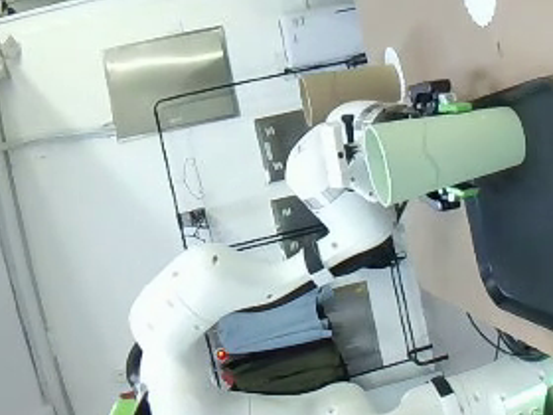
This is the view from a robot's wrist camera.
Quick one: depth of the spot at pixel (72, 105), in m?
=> 4.398 metres
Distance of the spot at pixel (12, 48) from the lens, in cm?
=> 439.8 centimetres
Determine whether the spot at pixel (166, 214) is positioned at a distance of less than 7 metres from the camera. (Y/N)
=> Y
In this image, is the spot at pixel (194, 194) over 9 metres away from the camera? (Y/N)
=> N
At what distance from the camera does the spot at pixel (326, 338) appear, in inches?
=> 166.4 inches
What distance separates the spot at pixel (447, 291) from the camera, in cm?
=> 113.6 centimetres
